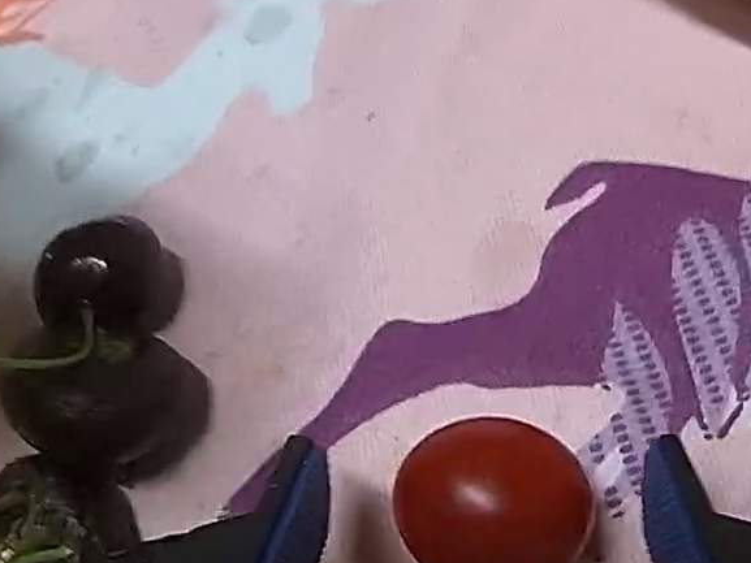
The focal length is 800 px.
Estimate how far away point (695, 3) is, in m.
0.201
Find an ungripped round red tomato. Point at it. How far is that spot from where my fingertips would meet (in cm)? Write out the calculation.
Where the fingertips would meet: at (494, 475), depth: about 12.9 cm
Ungripped round red tomato: at (493, 507), depth: about 11.3 cm
Ahead = object depth - fingertip depth = 11.3 - 12.9 = -1.6 cm
Right of the fingertips: about 0.0 cm
Down from the fingertips: about 0.0 cm
Total distance = sqrt(ahead^2 + right^2 + down^2) = sqrt((-1.6)^2 + 0.0^2 + 0.0^2) = 1.6 cm
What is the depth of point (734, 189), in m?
0.166
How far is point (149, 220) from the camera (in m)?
0.181
